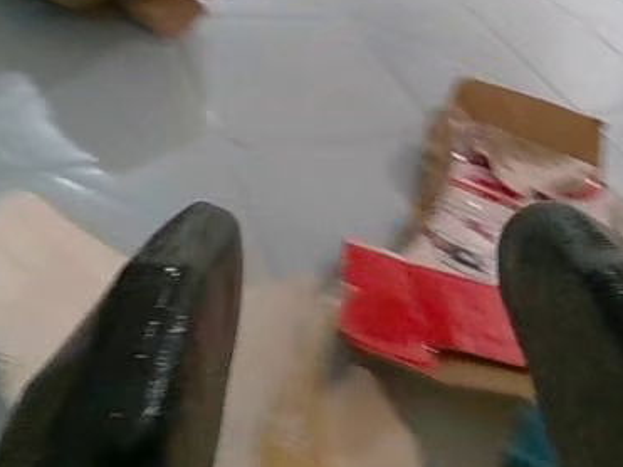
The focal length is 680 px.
Tell me whether the red-and-white box located at (497,200) is closer to the camera than the surface at (365,452). Write 1 for yes and 0 for no. -> 0
How far is the red-and-white box located at (497,200) from the surface at (504,188)? Reply in plain English. -> Measured in 3D, the distance from the red-and-white box located at (497,200) to the surface at (504,188) is 0.9 centimetres.
how far behind the surface at (193,279), depth-wise, is the surface at (504,188)? Reply in plain English. -> From the viewpoint, the surface at (504,188) is farther than the surface at (193,279) by approximately 19.1 centimetres.
depth of the surface at (402,325)
Reply in plain English. -> Looking through the camera, the surface at (402,325) is about 18.9 centimetres away.
Work out how far the surface at (434,264) is from the surface at (365,452). Reply in plain English. -> The surface at (365,452) lies at a distance from the surface at (434,264) of about 7.4 centimetres.
